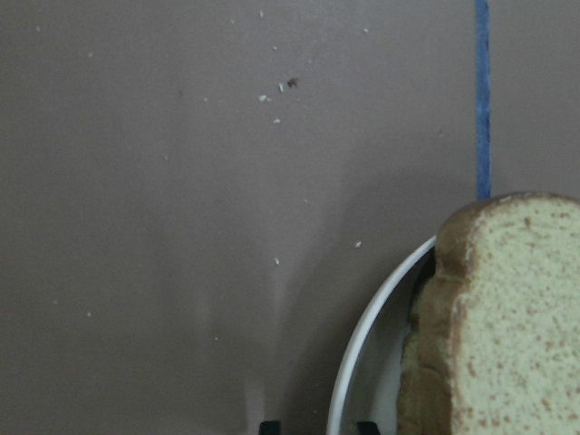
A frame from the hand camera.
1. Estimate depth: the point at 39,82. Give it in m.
0.15
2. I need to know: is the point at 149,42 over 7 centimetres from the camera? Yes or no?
Yes.
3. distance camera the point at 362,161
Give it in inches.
8
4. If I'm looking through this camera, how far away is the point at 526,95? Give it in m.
0.24
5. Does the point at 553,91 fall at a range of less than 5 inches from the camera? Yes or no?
No.
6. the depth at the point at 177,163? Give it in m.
0.17
